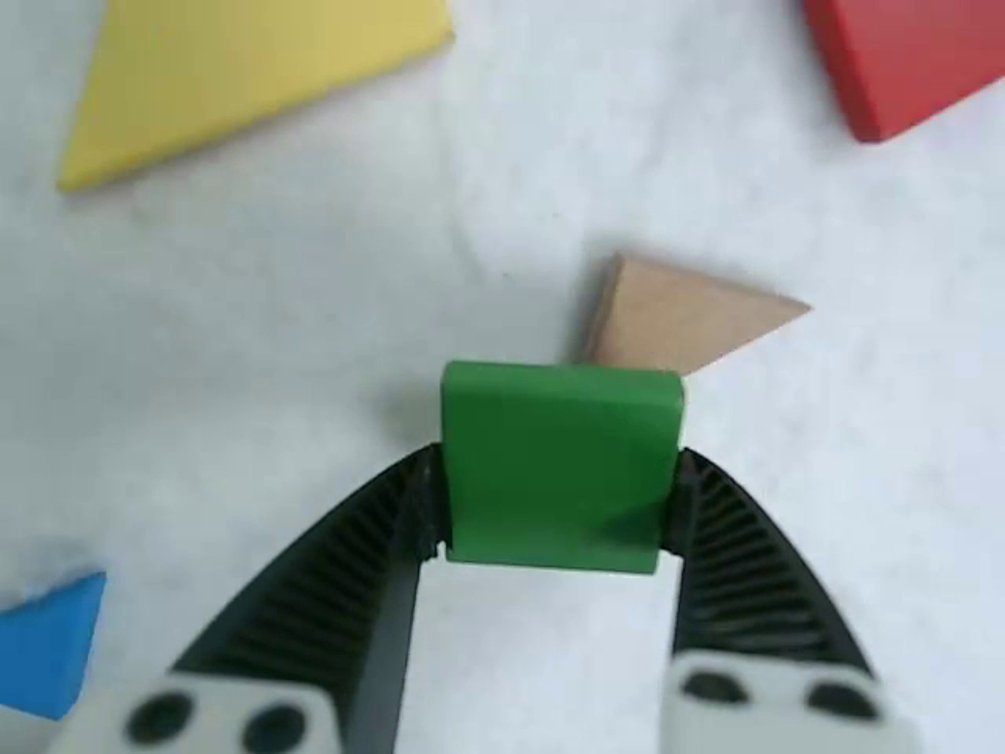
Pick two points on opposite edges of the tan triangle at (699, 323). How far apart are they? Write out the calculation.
Actual span ≈ 1.7 cm
Edges: (687, 373), (711, 277)
Span in pixels = √((711 - 687)² + (373 - 277)²) = 99 px
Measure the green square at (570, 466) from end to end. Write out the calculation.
Actual span ≈ 3.7 cm
Edges: (445, 459), (672, 473)
Span in pixels = √((672 - 445)² + (473 - 459)²) = 227 px
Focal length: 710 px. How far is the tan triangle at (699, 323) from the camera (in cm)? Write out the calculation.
Depth = focal length × actual span / span in pixels = 710 × 1.7 / 99 = 12.2 cm
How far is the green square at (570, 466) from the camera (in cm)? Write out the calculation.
Depth = focal length × actual span / span in pixels = 710 × 3.7 / 227 = 11.6 cm
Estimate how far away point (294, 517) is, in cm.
14.4
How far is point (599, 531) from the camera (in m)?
0.120
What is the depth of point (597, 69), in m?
0.119
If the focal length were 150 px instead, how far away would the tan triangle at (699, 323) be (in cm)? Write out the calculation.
Depth = focal length × actual span / span in pixels = 150 × 1.7 / 99 = 2.6 cm
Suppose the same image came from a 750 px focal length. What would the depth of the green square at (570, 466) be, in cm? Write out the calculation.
Depth = focal length × actual span / span in pixels = 750 × 3.7 / 227 = 12.2 cm
